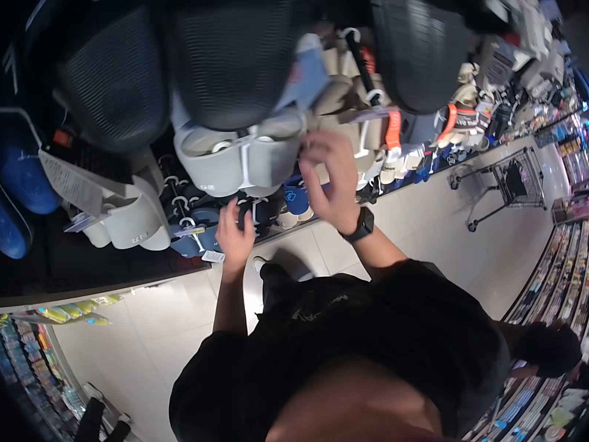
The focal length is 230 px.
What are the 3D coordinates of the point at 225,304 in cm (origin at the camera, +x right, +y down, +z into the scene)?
(-15.4, 18.4, 46.0)

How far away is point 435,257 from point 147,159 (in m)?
2.212

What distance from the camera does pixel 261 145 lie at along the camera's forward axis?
33.9 cm

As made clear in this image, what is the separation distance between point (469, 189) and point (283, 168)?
2184 mm

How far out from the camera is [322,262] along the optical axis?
1.544m

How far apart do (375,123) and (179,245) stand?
64.0 centimetres

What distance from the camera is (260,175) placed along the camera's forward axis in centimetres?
38.0

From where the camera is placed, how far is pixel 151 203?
323mm

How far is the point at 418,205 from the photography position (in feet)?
5.614

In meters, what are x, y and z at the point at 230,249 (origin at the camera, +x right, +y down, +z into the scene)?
(-0.135, 0.060, 0.458)

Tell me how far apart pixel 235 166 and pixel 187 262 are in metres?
0.868

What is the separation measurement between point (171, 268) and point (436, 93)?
3.150 ft

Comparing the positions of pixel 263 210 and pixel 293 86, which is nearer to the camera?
pixel 293 86

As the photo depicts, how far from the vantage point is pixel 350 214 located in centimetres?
32.1

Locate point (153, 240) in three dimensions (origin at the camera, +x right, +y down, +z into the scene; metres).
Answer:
(-0.330, 0.048, 0.450)

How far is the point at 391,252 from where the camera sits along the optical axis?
0.379 m

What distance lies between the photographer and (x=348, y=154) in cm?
28.5

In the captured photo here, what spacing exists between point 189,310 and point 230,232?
123.6cm

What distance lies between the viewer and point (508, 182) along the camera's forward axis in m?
1.215
